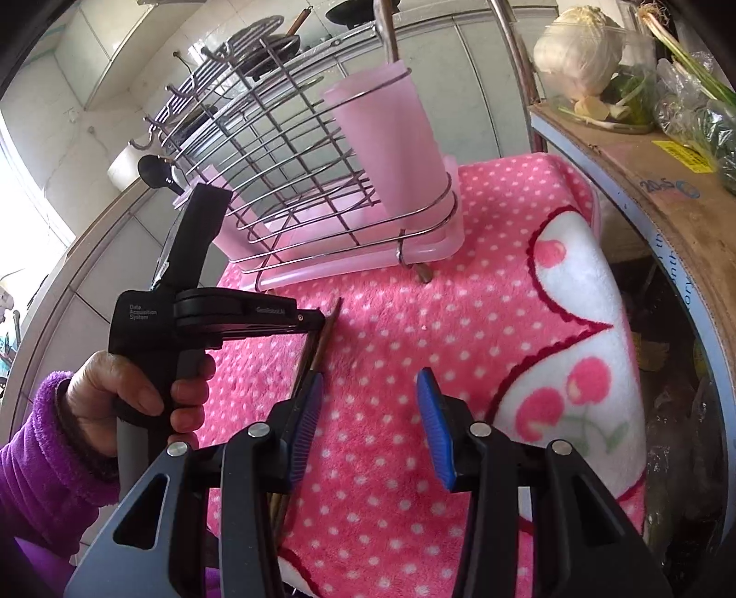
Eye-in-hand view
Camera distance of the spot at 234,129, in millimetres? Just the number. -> 829
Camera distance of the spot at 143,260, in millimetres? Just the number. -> 744
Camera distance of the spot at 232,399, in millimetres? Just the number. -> 258
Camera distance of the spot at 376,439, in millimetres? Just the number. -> 176
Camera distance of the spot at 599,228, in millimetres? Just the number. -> 227
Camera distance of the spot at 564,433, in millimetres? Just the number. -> 122
